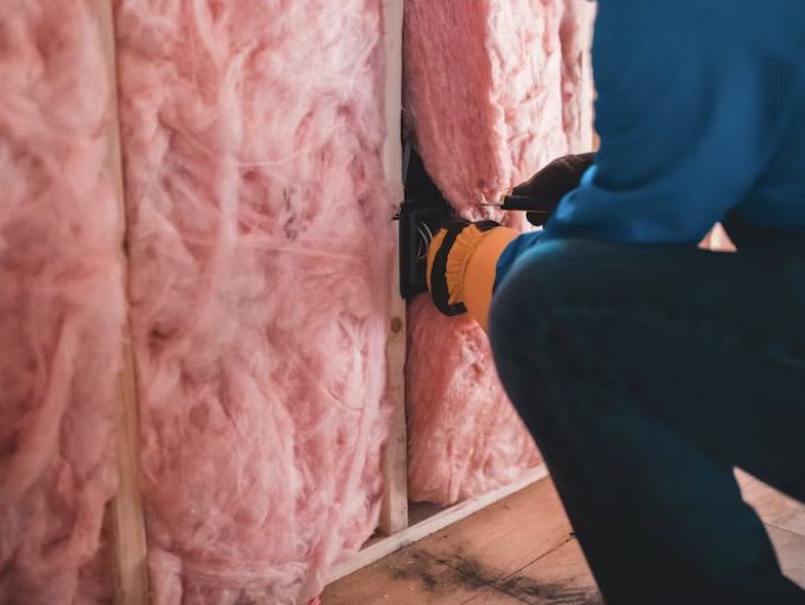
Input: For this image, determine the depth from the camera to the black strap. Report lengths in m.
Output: 1.59 metres
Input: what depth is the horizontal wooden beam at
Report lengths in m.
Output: 1.69 metres
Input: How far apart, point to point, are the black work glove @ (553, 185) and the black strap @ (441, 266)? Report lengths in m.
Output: 0.20 metres
